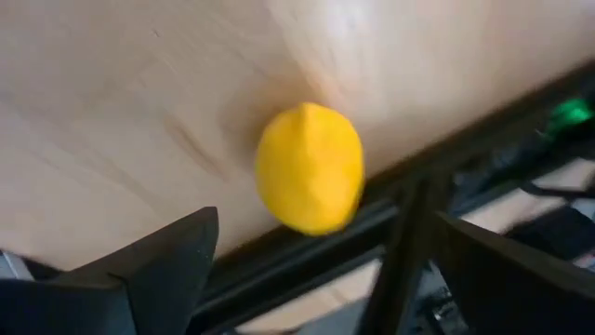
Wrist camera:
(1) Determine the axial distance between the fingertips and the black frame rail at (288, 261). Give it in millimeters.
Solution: About 82 mm.
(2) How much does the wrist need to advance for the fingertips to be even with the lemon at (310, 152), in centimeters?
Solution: About 2 cm.
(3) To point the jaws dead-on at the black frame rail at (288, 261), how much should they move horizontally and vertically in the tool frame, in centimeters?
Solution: Left 2 cm / down 8 cm.
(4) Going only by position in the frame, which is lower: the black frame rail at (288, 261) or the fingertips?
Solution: The black frame rail at (288, 261).
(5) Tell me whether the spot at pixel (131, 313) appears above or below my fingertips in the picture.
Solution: Below.
